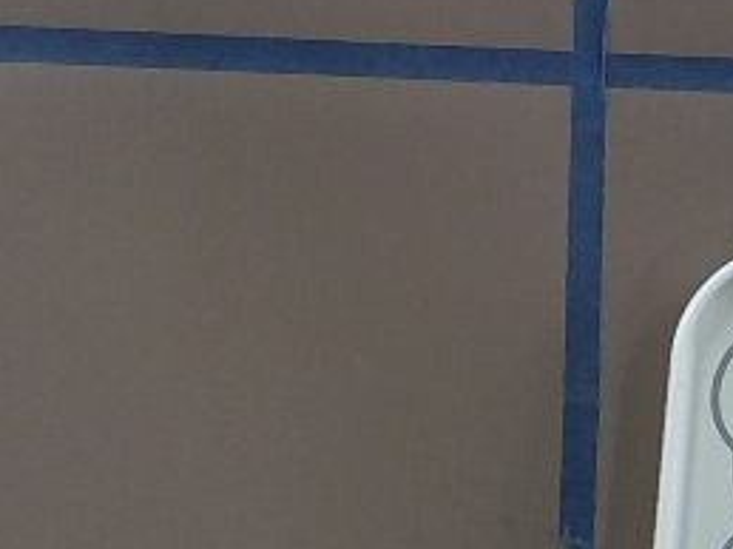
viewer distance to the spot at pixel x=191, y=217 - 37 cm
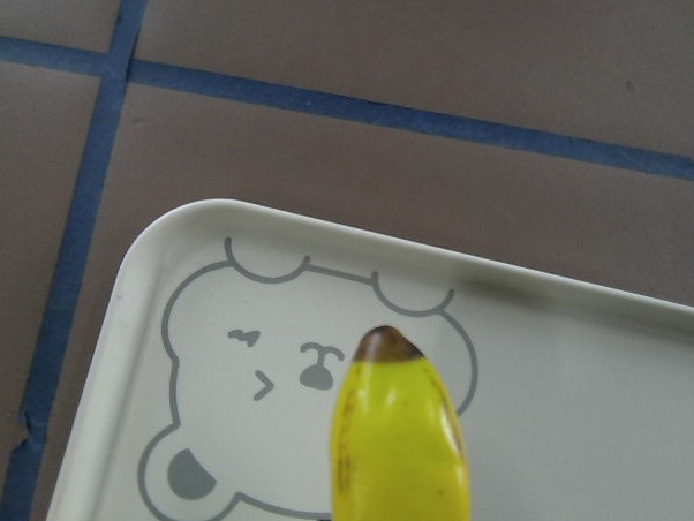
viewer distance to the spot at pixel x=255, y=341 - 19 cm
